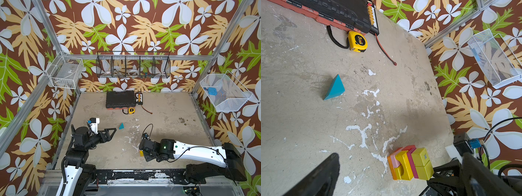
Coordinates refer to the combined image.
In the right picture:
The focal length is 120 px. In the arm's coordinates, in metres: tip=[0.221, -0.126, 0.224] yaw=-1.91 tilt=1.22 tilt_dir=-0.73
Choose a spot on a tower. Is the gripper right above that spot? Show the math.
Tower: at (408, 163)
Where the gripper would land: (309, 172)
Offset right in the image ≈ 0.196 m
Offset up in the image ≈ 0.021 m
Image right, in the arm's axes = (cos(yaw), sin(yaw)) = (cos(-1.91), sin(-1.91)) = (-0.333, -0.943)
Image up, in the arm's axes = (-sin(yaw), cos(yaw)) = (0.943, -0.333)
Move = offset right · image right + offset up · image up = 0.196 · (-0.333, -0.943) + 0.021 · (0.943, -0.333) = (-0.045, -0.192) m
New position = tip + move = (0.221, -0.126) + (-0.045, -0.192) = (0.176, -0.318) m
Distance to move = √((-0.045)² + (-0.192)²) = 0.197 m
Lined up (within 0.02 m)? 0.197 ≥ 0.02, so no
